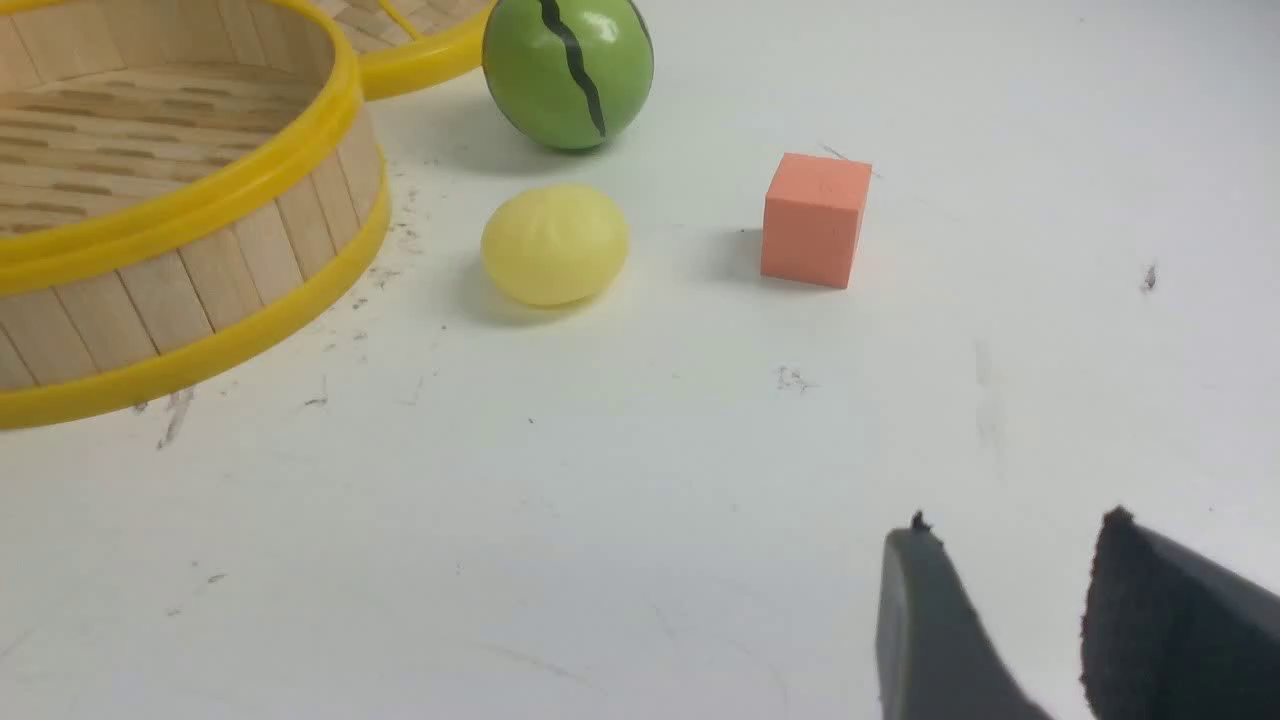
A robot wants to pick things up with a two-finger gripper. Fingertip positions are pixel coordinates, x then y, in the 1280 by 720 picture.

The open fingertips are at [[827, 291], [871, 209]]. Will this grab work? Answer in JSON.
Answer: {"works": true}

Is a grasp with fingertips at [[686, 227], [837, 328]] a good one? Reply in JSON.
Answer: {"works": false, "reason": "slips"}

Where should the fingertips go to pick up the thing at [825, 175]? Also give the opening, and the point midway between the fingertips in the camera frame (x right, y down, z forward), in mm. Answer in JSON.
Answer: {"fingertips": [[742, 231], [888, 253]], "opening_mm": 56, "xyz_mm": [59, -52, 348]}

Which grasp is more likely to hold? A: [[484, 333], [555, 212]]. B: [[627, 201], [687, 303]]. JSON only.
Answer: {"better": "A", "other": "slips"}

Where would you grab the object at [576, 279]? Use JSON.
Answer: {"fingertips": [[460, 289], [654, 255]]}

